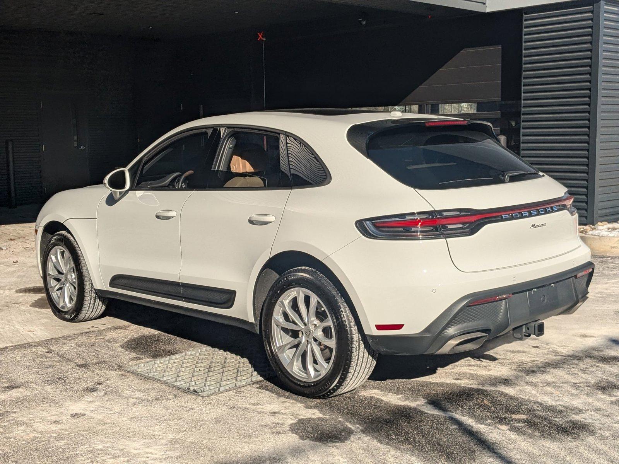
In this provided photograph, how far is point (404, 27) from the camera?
45.4ft

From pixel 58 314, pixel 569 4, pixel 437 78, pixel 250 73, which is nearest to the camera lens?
pixel 58 314

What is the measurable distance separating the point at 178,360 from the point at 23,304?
2630 mm

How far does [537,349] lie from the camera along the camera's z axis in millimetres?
5562

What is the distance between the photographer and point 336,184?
4.54 m

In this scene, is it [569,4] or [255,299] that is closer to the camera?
[255,299]

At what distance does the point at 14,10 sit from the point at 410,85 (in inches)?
300

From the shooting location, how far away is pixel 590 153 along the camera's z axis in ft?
36.5

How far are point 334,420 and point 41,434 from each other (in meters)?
1.58

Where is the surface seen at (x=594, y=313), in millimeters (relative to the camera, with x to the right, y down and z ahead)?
(2430, 697, 6555)

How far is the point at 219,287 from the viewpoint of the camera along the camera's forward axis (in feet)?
16.9

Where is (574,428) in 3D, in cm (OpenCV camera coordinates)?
(140, 103, 405)

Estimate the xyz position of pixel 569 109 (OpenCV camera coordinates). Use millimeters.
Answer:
(3832, -1812, 11352)

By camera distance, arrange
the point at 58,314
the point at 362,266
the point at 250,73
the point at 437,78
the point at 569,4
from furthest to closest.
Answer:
the point at 250,73 → the point at 437,78 → the point at 569,4 → the point at 58,314 → the point at 362,266

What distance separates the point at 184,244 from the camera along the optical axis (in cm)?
538

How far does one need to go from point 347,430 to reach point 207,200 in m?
1.93

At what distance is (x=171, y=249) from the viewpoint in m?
5.50

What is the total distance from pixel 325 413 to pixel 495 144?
212cm

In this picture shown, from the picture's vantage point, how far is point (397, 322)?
4.20 m

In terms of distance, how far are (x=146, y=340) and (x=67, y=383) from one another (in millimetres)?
1144

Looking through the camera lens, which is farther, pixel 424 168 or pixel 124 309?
pixel 124 309

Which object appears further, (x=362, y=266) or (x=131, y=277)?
(x=131, y=277)

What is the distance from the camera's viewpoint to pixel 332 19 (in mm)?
15133
